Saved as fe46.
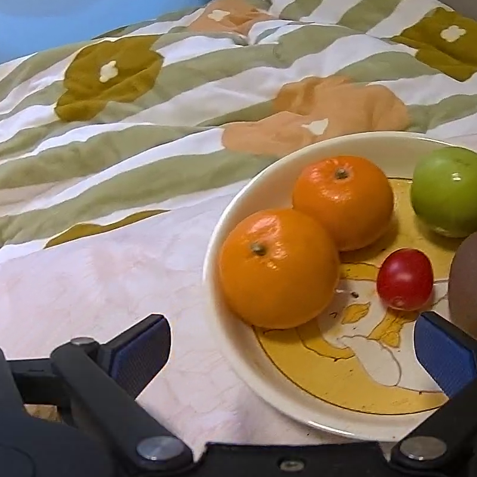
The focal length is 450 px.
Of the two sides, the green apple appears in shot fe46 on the right.
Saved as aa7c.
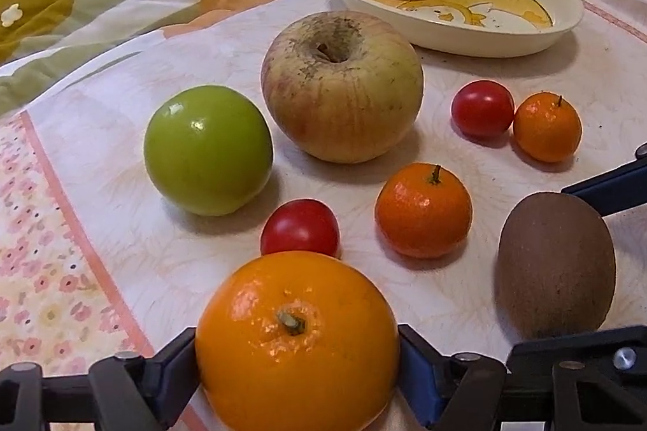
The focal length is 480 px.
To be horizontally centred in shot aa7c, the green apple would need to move right.
